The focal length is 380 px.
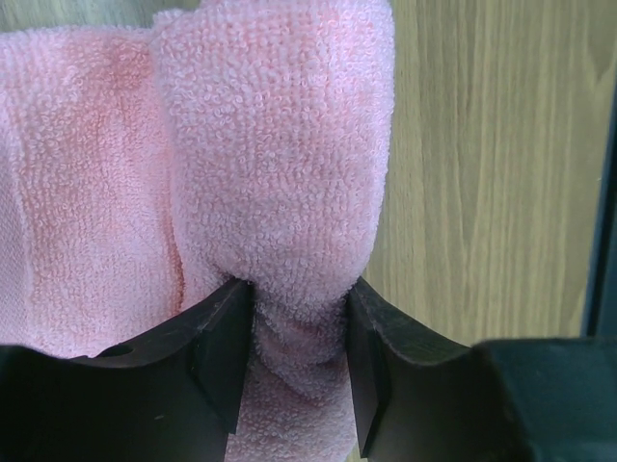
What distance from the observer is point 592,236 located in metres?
0.25

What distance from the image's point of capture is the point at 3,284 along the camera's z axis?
0.14m

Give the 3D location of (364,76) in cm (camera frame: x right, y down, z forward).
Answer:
(1.5, -4.4, 10.4)

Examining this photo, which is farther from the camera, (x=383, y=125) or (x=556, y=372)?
(x=383, y=125)

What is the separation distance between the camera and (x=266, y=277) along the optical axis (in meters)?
0.12

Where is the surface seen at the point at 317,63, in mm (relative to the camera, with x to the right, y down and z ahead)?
(2, -46, 100)

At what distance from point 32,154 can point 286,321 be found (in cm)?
10.3

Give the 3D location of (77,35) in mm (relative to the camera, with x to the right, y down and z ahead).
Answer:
(-76, -65, 121)

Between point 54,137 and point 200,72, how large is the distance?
6.0 cm

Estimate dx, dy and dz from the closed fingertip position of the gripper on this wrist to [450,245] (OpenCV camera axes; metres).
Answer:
(0.083, -0.011, 0.060)

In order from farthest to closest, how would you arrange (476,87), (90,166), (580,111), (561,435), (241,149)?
(580,111), (476,87), (90,166), (241,149), (561,435)

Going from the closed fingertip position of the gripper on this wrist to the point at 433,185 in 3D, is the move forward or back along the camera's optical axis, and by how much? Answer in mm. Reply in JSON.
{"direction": "forward", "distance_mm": 45}

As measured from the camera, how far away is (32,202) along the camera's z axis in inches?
5.12

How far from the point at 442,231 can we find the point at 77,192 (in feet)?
0.56

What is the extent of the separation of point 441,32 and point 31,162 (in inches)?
6.94

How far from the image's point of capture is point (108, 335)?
153 mm

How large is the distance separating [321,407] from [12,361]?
121 millimetres

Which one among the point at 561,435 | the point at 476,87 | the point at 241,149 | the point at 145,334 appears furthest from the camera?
the point at 476,87

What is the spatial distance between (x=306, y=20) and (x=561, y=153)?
19.6cm

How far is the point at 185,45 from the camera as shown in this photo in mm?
104

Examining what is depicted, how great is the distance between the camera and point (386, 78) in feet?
0.36

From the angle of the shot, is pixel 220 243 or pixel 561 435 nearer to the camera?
pixel 561 435

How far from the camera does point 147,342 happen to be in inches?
3.13

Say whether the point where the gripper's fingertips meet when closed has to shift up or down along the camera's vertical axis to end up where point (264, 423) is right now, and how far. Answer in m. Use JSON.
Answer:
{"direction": "down", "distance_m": 0.053}

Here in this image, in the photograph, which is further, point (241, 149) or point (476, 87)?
point (476, 87)

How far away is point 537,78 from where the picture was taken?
201 mm

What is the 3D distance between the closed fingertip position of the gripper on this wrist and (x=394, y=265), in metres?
0.07
